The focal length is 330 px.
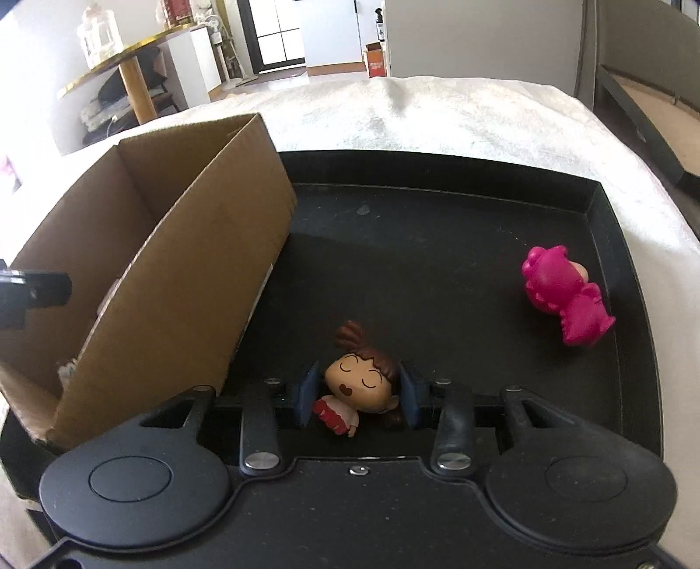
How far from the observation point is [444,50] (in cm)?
107.5

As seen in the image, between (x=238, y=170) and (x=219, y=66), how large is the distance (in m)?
3.116

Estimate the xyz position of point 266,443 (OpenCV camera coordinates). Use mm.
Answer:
(-20, 33, 62)

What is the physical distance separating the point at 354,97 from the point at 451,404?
493 millimetres

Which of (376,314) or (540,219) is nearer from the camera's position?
(376,314)

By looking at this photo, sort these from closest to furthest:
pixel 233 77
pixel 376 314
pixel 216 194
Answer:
pixel 216 194 < pixel 376 314 < pixel 233 77

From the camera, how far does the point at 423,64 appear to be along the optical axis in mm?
1143

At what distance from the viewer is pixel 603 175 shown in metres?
0.251

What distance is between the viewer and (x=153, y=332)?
0.106 m

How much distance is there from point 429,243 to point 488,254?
0.126 feet

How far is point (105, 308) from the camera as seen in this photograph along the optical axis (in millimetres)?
85

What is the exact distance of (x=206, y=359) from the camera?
0.443 feet

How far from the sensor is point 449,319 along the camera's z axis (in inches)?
6.62

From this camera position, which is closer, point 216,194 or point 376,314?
point 216,194

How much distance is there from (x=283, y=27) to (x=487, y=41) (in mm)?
2170

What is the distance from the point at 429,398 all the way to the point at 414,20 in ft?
4.742

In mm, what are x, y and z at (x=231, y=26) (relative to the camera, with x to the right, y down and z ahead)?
(-1175, -2409, 2115)

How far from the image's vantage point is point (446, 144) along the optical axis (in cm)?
31.2

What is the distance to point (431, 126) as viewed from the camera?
0.345 meters

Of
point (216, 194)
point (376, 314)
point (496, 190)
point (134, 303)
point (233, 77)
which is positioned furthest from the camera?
point (233, 77)

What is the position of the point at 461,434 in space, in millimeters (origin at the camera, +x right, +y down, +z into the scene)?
(23, 33, 65)

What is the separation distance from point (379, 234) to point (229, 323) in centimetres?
11.4

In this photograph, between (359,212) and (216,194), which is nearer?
(216,194)
